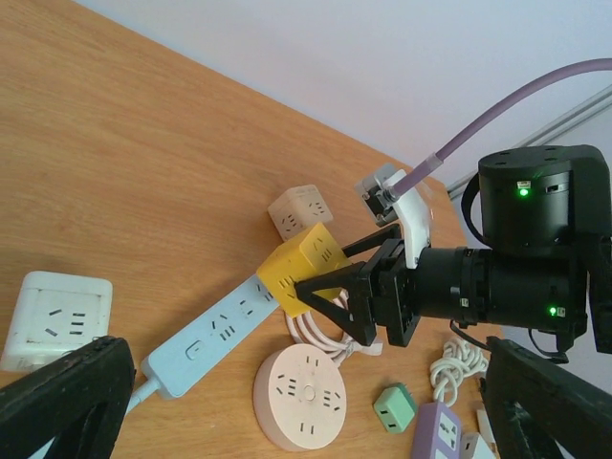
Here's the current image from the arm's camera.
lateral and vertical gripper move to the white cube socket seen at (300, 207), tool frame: 0.9 centimeters left, 11.1 centimeters down
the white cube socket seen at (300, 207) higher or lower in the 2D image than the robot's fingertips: higher
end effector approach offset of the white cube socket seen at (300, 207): 35.9 centimeters
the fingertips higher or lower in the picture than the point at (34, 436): higher
